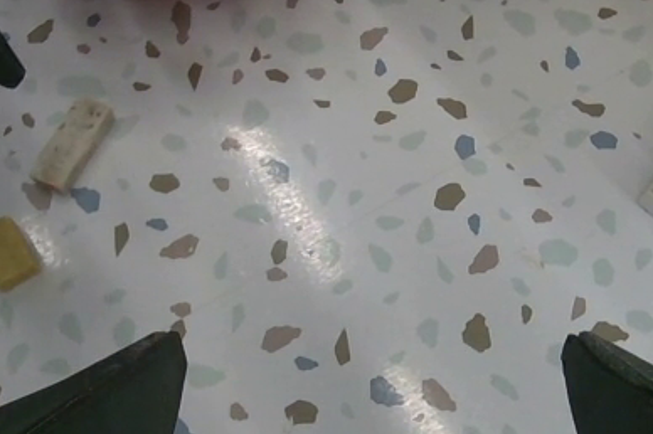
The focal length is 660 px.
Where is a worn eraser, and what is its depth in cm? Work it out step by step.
Pixel: (66, 153)
Opposite edges: (46, 184), (98, 103)
Apparent size = sqrt((98 - 46)**2 + (184 - 103)**2) = 96 px
Actual size ~ 5.3 cm
Depth = focal length * actual size / apparent size = 660 * 5.3 / 96 = 36.4 cm
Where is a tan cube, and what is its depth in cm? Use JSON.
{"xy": [10, 259], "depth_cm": 33.1}
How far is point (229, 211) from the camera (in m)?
0.358
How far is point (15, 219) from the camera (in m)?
0.351
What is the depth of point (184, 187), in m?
0.361
